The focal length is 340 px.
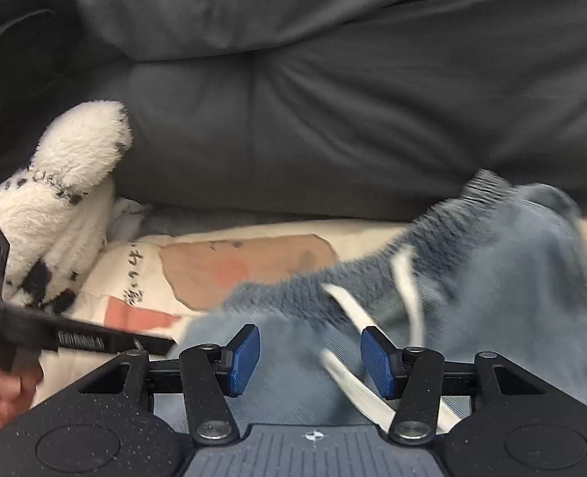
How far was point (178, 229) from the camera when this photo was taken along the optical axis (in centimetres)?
42.3

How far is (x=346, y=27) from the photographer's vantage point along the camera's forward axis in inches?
9.70

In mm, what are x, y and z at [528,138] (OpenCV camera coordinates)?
(198, -89, 228)

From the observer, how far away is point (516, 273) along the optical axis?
0.171 m

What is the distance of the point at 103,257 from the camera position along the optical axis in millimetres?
394

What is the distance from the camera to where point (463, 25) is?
0.671 feet

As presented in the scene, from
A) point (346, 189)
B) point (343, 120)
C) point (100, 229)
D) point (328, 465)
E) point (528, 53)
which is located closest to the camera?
point (328, 465)

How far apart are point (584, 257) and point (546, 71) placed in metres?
0.153

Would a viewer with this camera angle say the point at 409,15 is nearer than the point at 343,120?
Yes

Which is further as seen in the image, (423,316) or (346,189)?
(346,189)

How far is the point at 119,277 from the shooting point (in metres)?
0.365

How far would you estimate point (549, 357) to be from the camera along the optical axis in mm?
170

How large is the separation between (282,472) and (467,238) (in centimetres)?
21.8

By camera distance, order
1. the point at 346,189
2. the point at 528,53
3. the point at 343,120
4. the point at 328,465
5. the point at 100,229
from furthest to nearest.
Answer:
the point at 100,229 > the point at 346,189 > the point at 343,120 > the point at 528,53 > the point at 328,465

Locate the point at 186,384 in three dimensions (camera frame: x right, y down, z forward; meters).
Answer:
(-0.025, 0.033, 0.071)

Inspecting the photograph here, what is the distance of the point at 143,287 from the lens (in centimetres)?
35.5

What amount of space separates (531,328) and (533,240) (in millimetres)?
58

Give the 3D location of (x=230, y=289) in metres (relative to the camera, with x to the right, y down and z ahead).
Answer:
(-0.063, 0.051, 0.331)

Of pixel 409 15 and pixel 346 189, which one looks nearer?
pixel 409 15

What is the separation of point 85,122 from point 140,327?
0.242 m

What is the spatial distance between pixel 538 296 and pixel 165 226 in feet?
1.384

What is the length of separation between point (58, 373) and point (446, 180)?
45.6 centimetres

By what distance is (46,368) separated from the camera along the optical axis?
0.964ft
